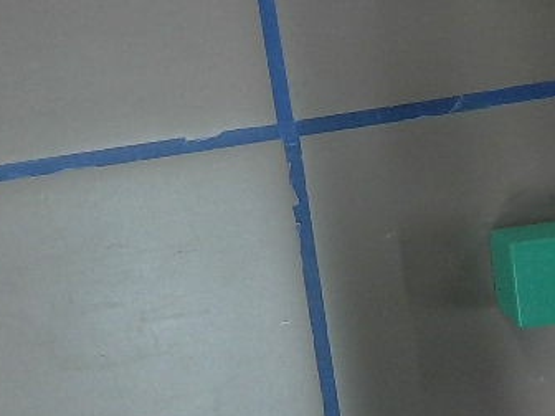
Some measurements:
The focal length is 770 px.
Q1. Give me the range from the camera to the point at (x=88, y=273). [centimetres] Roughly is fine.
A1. 48 cm

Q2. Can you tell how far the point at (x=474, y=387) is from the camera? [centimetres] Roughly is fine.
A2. 48 cm

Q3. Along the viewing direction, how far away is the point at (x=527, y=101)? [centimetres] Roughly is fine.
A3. 46 cm

